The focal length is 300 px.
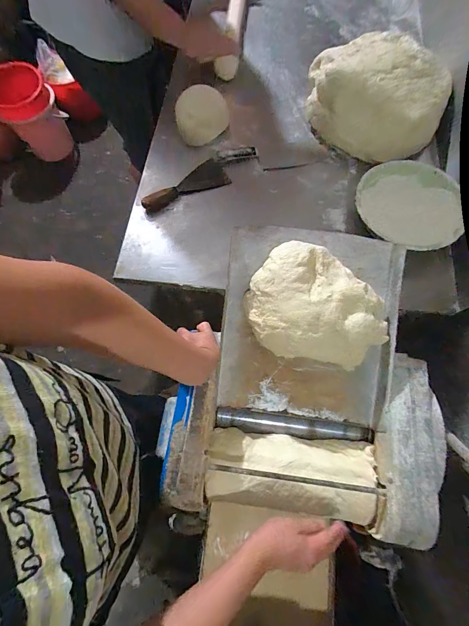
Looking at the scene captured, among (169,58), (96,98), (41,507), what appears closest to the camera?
(41,507)

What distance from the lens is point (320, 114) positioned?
709 mm

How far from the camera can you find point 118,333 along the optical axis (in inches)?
14.41

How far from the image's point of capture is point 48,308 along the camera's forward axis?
0.973ft

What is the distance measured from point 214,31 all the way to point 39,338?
3.118ft

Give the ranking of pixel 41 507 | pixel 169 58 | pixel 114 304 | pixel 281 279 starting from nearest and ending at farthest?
pixel 41 507 < pixel 114 304 < pixel 281 279 < pixel 169 58

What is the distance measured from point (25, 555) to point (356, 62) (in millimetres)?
927

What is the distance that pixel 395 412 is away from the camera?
49.9 centimetres

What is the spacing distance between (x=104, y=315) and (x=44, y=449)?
0.158 metres

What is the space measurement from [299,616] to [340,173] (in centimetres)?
103.6

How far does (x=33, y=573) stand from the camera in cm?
19.0

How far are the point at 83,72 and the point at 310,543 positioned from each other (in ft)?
4.649

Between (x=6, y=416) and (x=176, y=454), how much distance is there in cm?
31.9

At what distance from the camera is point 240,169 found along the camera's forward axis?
72.0 centimetres

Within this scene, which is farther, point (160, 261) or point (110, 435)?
point (160, 261)

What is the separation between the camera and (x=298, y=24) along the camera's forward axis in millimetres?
893

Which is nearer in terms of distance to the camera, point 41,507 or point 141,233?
point 41,507

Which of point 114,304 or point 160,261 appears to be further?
point 160,261

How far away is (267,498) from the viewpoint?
0.522m

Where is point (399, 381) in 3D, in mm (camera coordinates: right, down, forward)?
(279, 116, 513)

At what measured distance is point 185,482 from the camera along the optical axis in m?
0.477

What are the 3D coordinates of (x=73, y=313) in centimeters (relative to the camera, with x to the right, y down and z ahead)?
(-16.9, 0.1, 31.9)

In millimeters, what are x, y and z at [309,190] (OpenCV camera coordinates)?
(170, -277, 686)
